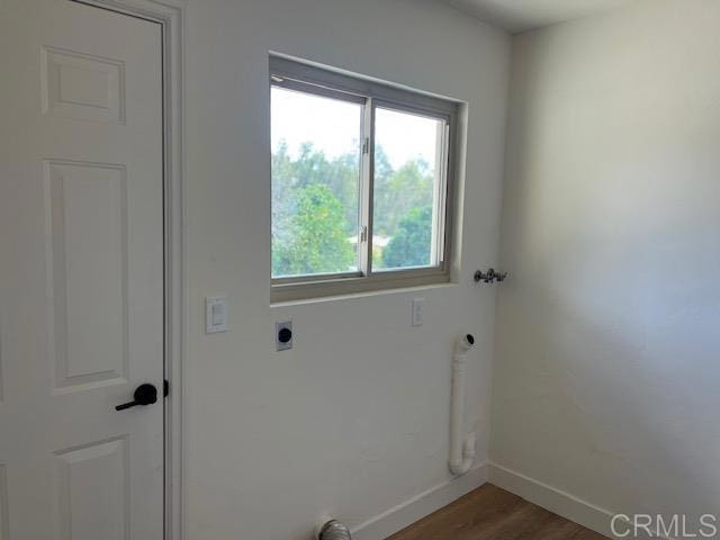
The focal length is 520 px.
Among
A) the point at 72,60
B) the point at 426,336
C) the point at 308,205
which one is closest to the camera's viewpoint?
the point at 72,60

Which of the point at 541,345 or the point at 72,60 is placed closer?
the point at 72,60

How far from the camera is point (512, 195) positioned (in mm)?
2793

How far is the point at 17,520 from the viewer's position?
142 centimetres

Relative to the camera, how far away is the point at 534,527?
257cm

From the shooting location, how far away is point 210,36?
1.64 meters

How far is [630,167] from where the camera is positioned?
7.70 feet

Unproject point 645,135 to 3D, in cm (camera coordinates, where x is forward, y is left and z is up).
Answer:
(230, -126, 59)

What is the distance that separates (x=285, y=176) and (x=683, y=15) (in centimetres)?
178

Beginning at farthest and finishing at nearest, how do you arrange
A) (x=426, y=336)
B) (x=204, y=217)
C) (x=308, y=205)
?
1. (x=426, y=336)
2. (x=308, y=205)
3. (x=204, y=217)

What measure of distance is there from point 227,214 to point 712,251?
76.0 inches

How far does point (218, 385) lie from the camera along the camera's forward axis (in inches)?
70.0

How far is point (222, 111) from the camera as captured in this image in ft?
5.56

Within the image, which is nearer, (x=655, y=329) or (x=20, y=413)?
(x=20, y=413)

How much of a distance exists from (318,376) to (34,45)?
55.6 inches

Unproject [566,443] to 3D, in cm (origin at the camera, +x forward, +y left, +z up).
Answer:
(265, -105, -89)

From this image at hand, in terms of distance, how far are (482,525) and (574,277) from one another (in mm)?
1305

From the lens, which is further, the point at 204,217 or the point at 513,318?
the point at 513,318

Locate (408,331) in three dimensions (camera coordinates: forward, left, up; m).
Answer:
(2.42, -0.23, -0.28)

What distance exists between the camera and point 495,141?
2.75m

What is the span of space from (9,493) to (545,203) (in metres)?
2.46

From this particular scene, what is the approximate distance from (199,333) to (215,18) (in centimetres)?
101

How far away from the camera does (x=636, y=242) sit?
2.34 metres
